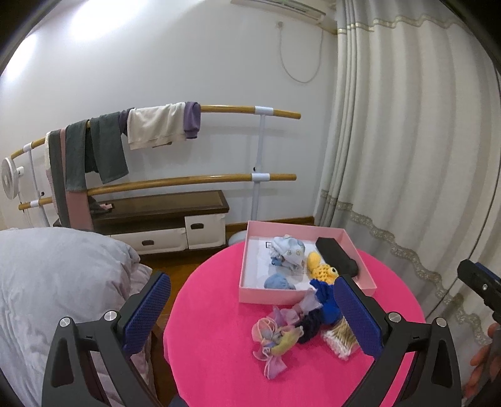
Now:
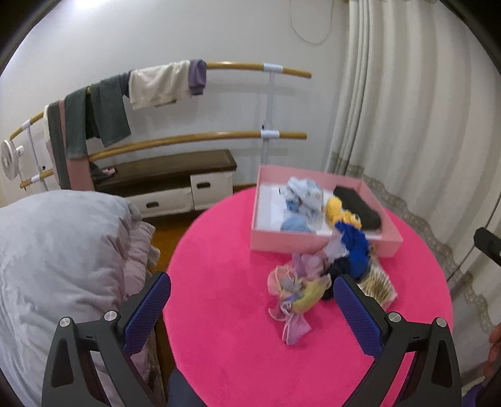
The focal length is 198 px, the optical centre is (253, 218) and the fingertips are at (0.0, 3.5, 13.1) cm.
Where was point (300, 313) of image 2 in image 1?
[278, 355]
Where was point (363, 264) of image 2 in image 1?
[335, 314]
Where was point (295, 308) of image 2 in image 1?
[273, 352]
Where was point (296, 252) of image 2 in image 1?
[277, 306]
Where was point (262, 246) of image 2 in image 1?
[248, 300]
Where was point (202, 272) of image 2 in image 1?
[196, 319]
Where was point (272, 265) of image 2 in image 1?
[257, 316]
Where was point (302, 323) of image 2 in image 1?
[279, 363]
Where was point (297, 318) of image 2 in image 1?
[275, 359]
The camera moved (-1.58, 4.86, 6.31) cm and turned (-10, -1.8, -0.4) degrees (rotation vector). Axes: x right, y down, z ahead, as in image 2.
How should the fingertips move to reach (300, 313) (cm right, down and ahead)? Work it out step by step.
In image 1: (278, 355)
Lens distortion: noticeable, but triangulation still works here
With the camera's turn undone = (278, 355) rotated by (10, 1.8, 0.4) degrees = (281, 310)
Parallax in x = 281 - 300 = -19 px
Pixels from centre = 281 - 253 = 28 px
Depth = (focal length * move right - pixels from centre * move ahead) / parallax = (198 * (-1.58) - 28 * 6.31) / (-19) = (-312.84 - 176.68) / (-19) = -489.52 / (-19) = 25.8 cm
Right of the camera ~ 6.8 cm
Down from the camera ~ 13.8 cm
Offset = (right, down, depth) - fingertips = (6.8, 13.8, 25.8) - (0.0, 3.5, 13.1) = (6.8, 10.3, 12.7) cm
Between the fingers? no
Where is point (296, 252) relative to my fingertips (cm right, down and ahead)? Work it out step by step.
In image 1: (277, 306)
Lens distortion: too large to triangulate
Depth by eye ~ 36.2 cm
Right of the camera ~ 8.0 cm
Down from the camera ~ 6.5 cm
Offset = (right, down, depth) - fingertips = (8.0, 6.5, 36.2) - (0.0, 3.5, 13.1) = (8.0, 3.0, 23.1) cm
Between the fingers? no
